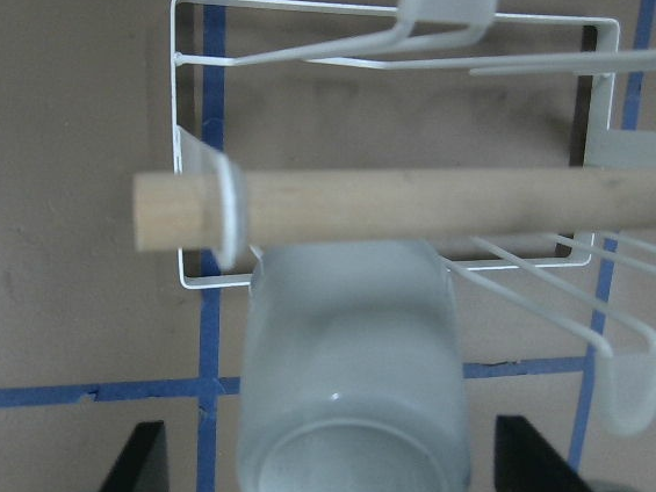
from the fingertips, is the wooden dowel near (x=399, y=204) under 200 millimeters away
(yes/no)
Yes
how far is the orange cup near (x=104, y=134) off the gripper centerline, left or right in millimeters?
I don't see an orange cup.
